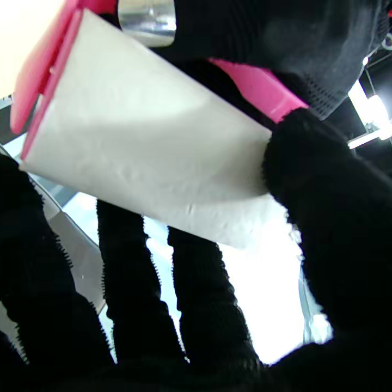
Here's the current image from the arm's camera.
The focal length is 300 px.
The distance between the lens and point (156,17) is 8.2 centimeters.
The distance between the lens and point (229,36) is 8.8 centimeters.
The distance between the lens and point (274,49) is 9.4 centimeters.
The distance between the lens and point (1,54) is 33.3 centimeters.
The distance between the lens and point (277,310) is 84.2 centimeters.
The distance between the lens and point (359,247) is 5.9 centimeters.
